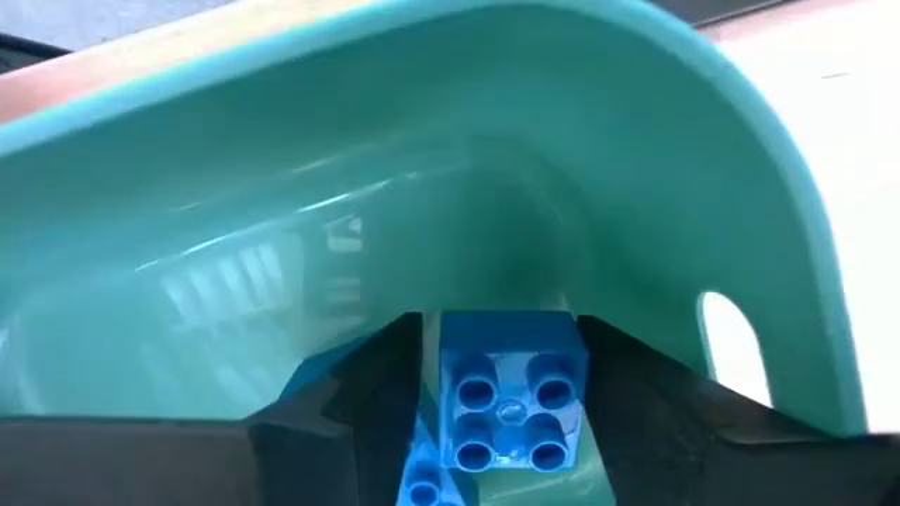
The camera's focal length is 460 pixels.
**Euclidean distance, fingertips → the blue block at (513, 356)? Report lengths in inches.**
Looks like 0.7 inches.

